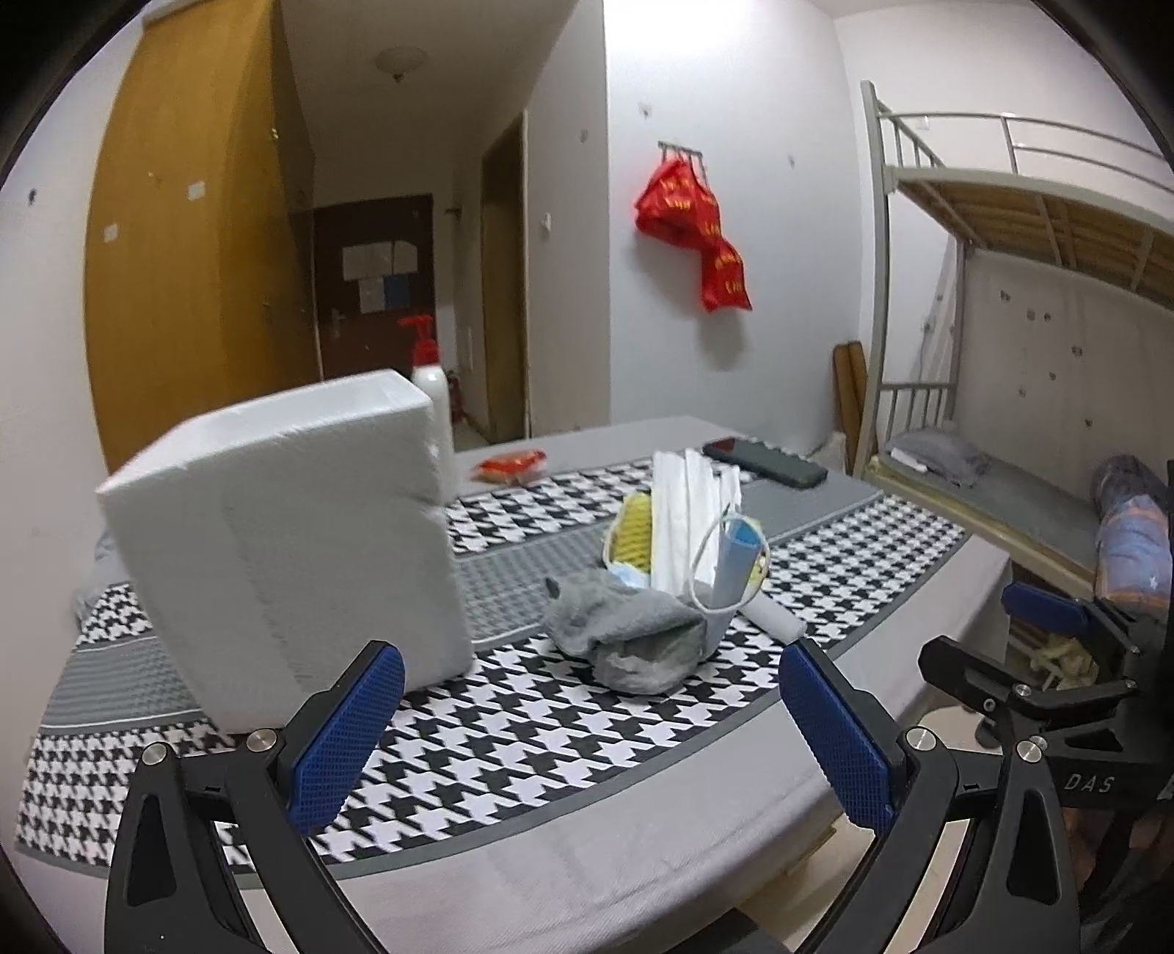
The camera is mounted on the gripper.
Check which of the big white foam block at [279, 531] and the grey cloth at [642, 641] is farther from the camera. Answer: grey cloth
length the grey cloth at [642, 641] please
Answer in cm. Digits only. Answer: 9.3
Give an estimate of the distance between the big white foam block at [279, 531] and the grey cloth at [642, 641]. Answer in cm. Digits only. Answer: 19.4
